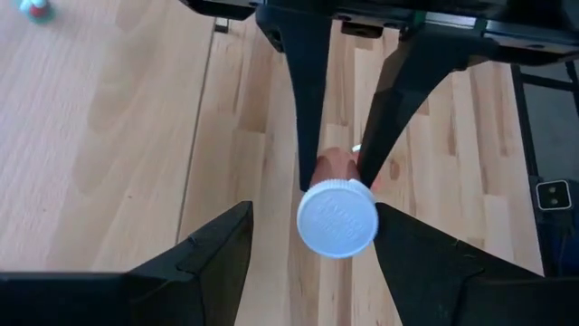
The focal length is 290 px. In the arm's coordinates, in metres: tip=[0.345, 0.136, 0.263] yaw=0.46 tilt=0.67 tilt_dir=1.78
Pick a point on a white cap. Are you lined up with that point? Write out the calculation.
White cap: pixel (336, 211)
Going straight down, the gripper lands at: (318, 216)
Offset right in the picture: about 0.002 m
Offset up in the picture: about 0.000 m
Picture right, in the arm's axes = (cos(yaw), sin(yaw)) = (cos(0.46), sin(0.46)) = (0.896, 0.444)
Picture up, in the arm's axes = (-sin(yaw), cos(yaw)) = (-0.444, 0.896)
Move = offset right * picture right + offset up * picture up = 0.002 * (0.896, 0.444) + 0.000 * (-0.444, 0.896) = (0.002, 0.001) m
Goal = tip + move = (0.345, 0.136) + (0.002, 0.001) = (0.347, 0.137) m
Length of the move = sqrt(0.002^2 + 0.001^2) = 0.002 m
Lined up (within 0.02 m)? 0.002 < 0.02, so yes
